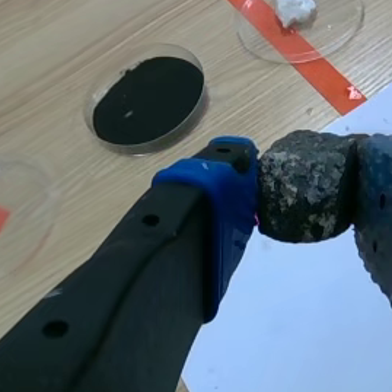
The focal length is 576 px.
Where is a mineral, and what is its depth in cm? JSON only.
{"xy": [301, 179], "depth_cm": 13.5}
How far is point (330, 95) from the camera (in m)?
0.371
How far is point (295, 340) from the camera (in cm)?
29.3
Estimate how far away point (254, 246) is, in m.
0.326
